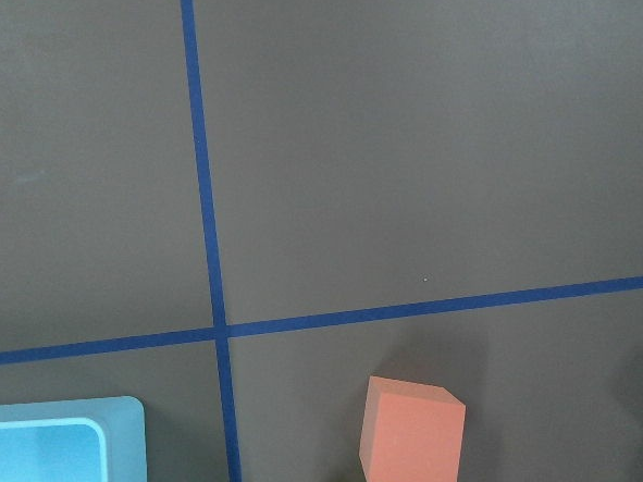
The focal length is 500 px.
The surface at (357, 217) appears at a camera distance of 412 millimetres.
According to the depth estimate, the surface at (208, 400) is 397 millimetres from the camera.
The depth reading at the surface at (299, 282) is 407 millimetres.
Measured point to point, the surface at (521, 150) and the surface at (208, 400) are 325 millimetres apart.
